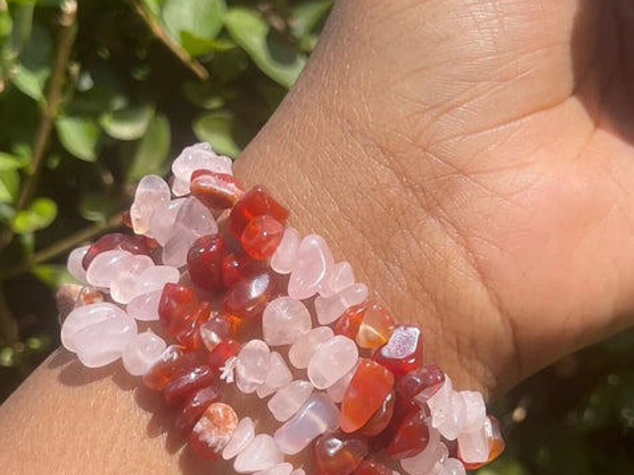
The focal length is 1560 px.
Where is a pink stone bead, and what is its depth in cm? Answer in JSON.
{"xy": [308, 423], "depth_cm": 22.5}
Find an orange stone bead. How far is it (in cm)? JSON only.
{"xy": [365, 394], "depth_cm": 22.3}
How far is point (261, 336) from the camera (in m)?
0.233
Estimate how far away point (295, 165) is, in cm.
24.7
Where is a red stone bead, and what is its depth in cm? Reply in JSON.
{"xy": [118, 243], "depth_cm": 23.8}
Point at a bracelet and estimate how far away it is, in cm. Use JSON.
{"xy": [280, 358], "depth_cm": 22.9}
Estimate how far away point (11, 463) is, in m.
0.231
